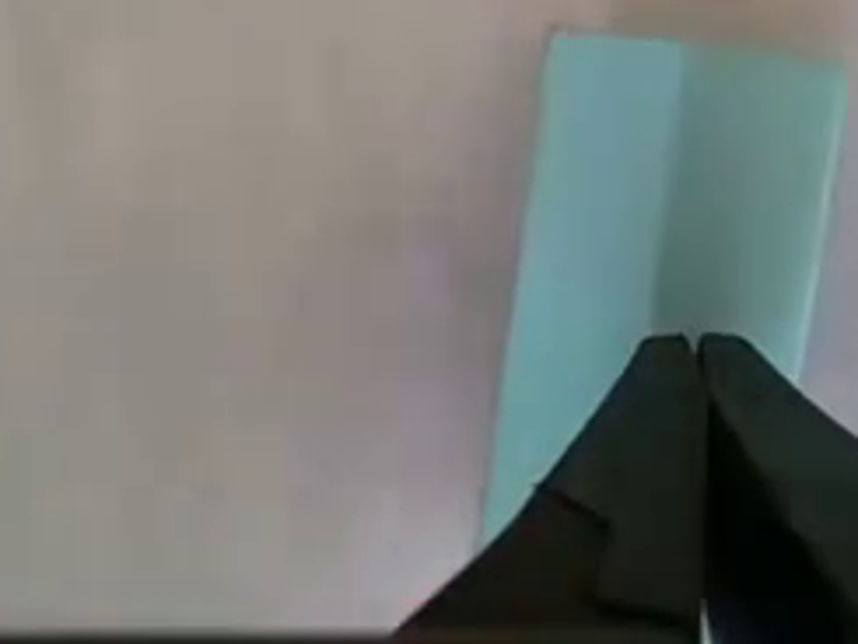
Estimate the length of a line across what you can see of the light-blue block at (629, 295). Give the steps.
Physical size: about 3.1 cm
Edge pixels: (516, 280), (811, 320)
Size in the image = sqrt((811 - 516)^2 + (320 - 280)^2) = 298 px
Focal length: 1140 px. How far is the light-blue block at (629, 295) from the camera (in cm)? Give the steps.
Distance = focal length * physical size / size in the image = 1140 * 3.1 / 298 = 11.9 cm
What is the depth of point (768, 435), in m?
0.08
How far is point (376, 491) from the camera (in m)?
0.13
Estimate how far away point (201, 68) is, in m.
0.12
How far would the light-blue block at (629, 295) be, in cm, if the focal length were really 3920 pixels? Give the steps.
Distance = focal length * physical size / size in the image = 3920 * 3.1 / 298 = 40.8 cm
